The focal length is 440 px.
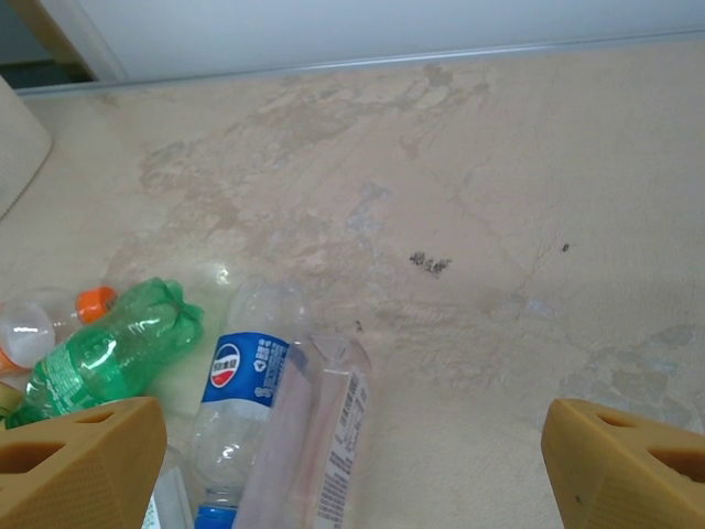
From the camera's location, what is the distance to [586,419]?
0.079 m

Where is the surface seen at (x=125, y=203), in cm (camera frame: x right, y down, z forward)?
(-24.1, -6.3, 46.2)

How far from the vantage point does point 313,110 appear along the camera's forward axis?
0.482 meters

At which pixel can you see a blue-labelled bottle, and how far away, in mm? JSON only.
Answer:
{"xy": [236, 386], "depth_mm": 252}

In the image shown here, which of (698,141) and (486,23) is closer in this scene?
(698,141)

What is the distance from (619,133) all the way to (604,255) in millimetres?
130

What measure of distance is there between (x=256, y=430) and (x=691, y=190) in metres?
0.353

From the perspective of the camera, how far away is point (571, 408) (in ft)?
0.275

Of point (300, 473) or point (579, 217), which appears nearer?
point (300, 473)

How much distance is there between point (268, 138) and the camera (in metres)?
0.471

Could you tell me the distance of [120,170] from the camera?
0.499 m

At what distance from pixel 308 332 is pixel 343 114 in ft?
0.842

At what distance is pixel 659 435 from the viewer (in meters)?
0.073

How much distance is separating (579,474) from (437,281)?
24.8 centimetres

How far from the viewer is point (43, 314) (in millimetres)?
367

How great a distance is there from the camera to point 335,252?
362 mm

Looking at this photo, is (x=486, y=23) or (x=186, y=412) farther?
(x=486, y=23)

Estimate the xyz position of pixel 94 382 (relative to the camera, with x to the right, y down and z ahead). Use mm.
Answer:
(-168, 80, 283)
